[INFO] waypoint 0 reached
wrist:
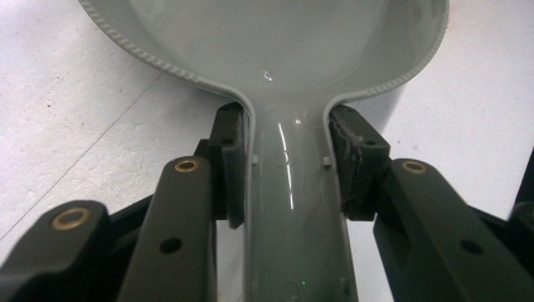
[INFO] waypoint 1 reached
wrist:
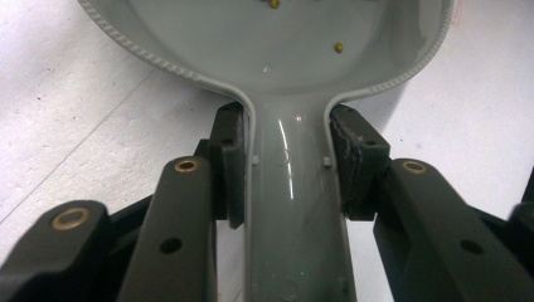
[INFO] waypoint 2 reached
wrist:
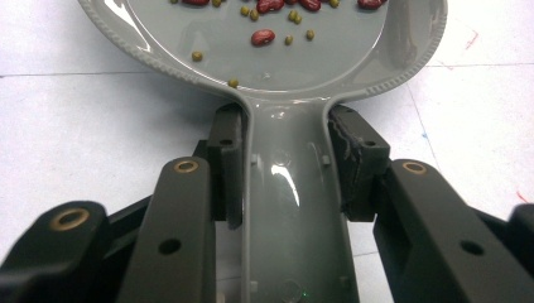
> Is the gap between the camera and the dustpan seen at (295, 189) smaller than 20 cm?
yes
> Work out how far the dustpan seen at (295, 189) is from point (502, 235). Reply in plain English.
Somewhere around 5.0 cm.
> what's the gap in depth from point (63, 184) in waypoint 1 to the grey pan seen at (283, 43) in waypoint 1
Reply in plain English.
by 2.7 cm
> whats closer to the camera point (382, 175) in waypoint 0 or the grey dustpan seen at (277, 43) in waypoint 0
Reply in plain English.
Point (382, 175) in waypoint 0 is closest.
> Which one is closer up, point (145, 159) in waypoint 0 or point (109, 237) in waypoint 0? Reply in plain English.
Looks like point (109, 237) in waypoint 0.
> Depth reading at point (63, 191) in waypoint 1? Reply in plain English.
That's 11.1 cm.
